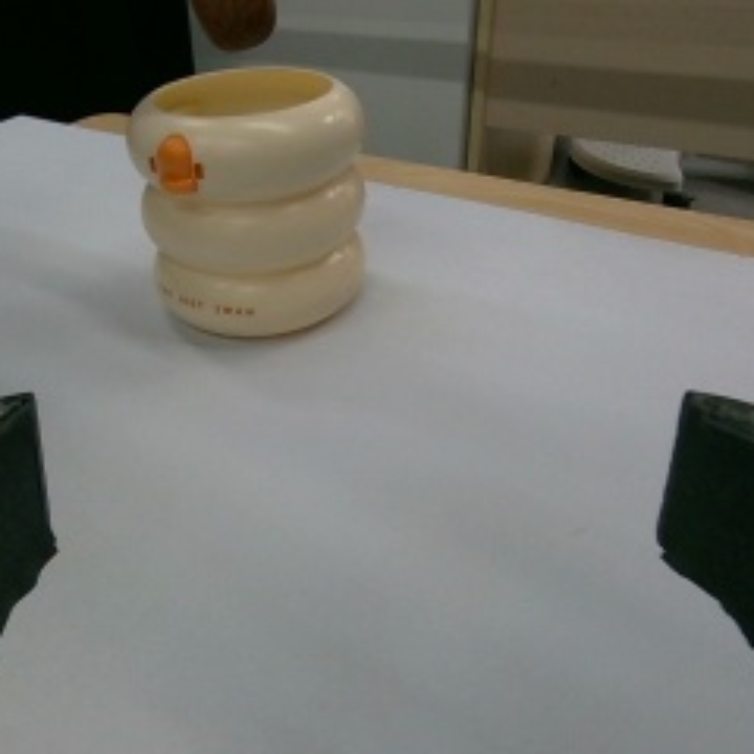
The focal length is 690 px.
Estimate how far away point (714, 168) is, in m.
1.92
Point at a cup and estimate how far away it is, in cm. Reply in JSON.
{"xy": [249, 196], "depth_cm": 26.9}
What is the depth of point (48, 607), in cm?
20.6
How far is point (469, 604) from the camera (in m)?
0.20
